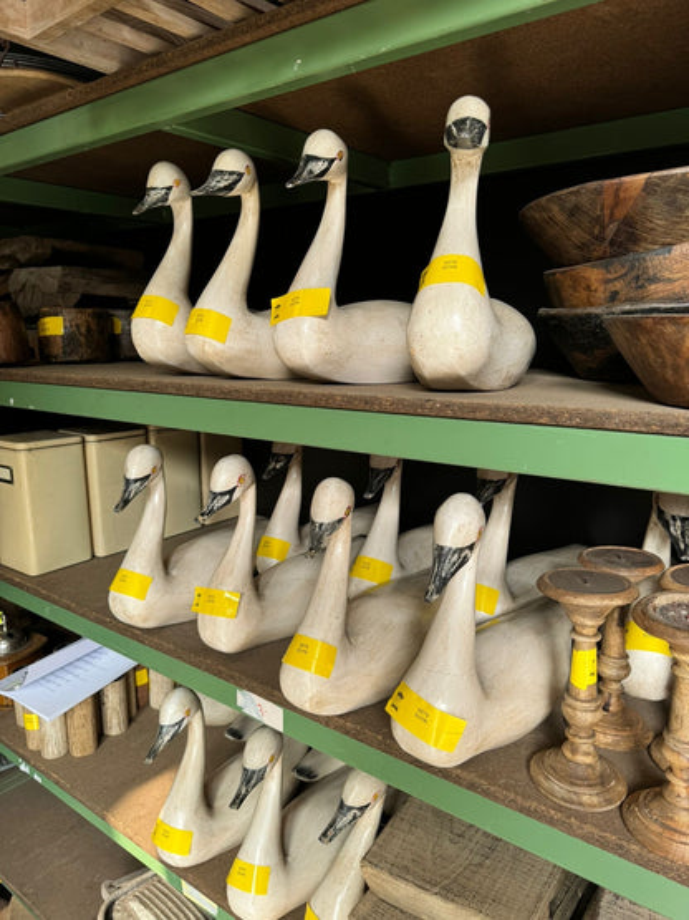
The distance from the camera to the turned wood candle holder located at [582, 693] comes out to 85.7 cm.
The depth of pixel [380, 345] minus the depth of the round wooden base located at [577, 781] comes out to 15.0 cm.
Depth comparison of the yellow price tag located at [424, 720] and pixel [587, 169]: the farther is pixel [587, 169].
The distance from the camera to pixel [663, 262] comes out to 77.9 cm.
